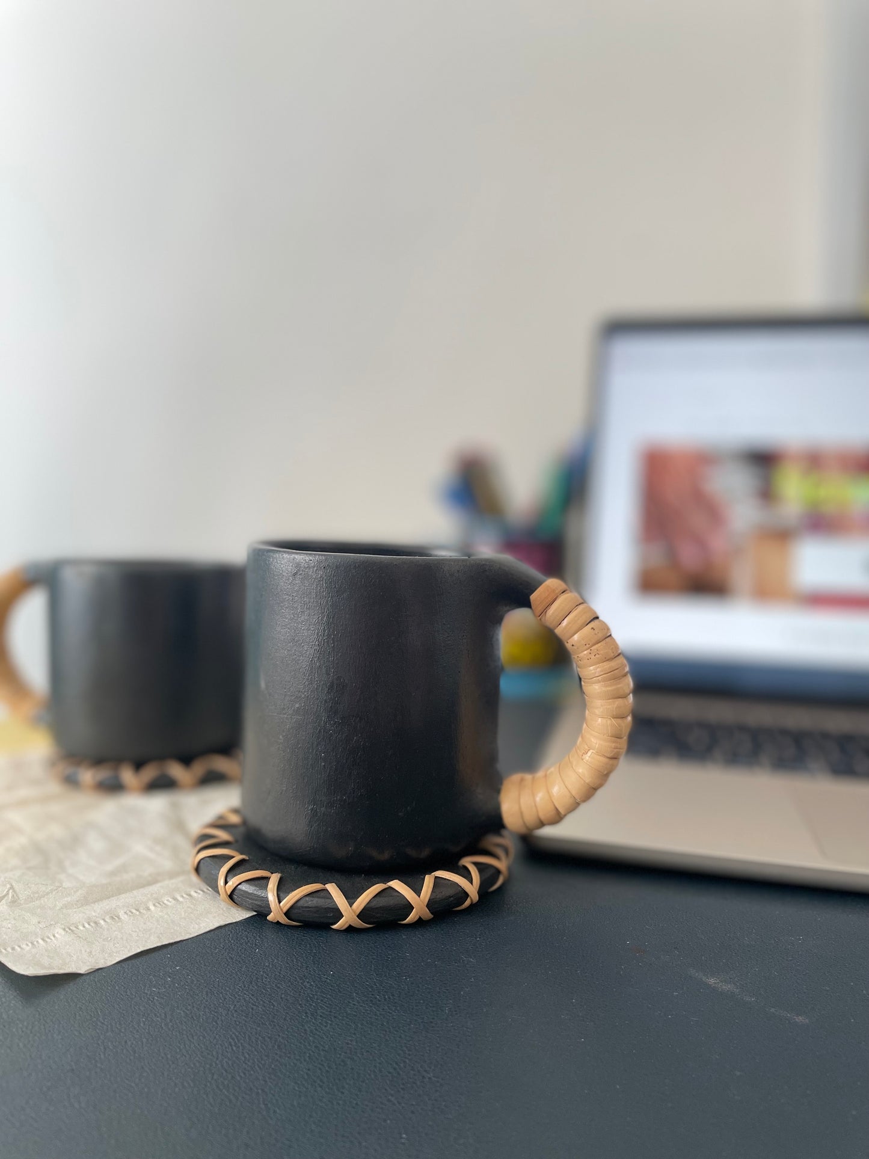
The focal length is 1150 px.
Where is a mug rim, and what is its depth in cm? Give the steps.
Pixel: (357, 548)
Opposite edges: (251, 546), (477, 553)
Size in pixels = √((477 − 251)² + (553 − 546)²) = 226 px
True size ≈ 8.3 cm
Distance = focal length × true size ÷ size in pixels = 1150 × 8.3 ÷ 226 = 42.2 cm
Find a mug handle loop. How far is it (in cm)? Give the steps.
Pixel: (598, 723)
Opposite edges: (554, 823), (593, 610)
Size in pixels = √((593 − 554)² + (823 − 610)²) = 217 px
True size ≈ 7.0 cm
Distance = focal length × true size ÷ size in pixels = 1150 × 7.0 ÷ 217 = 37.1 cm
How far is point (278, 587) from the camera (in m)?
0.374
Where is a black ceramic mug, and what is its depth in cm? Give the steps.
Pixel: (388, 702)
Opposite edges: (312, 862), (461, 556)
Size in pixels = √((461 − 312)² + (862 − 556)²) = 340 px
True size ≈ 10.9 cm
Distance = focal length × true size ÷ size in pixels = 1150 × 10.9 ÷ 340 = 36.9 cm
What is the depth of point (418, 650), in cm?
36.3
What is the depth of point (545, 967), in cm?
34.7
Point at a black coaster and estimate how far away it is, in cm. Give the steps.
Pixel: (340, 887)
Opposite edges: (193, 871), (497, 887)
Size in pixels = √((497 − 193)² + (887 − 871)²) = 304 px
True size ≈ 9.7 cm
Distance = focal length × true size ÷ size in pixels = 1150 × 9.7 ÷ 304 = 36.7 cm
